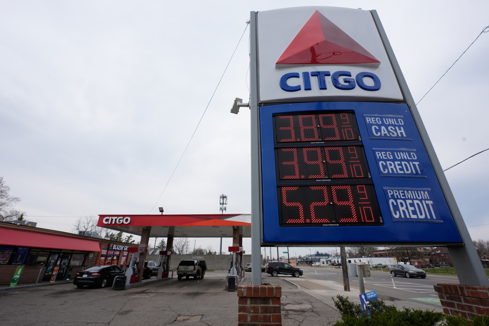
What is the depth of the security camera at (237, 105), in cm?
328.3
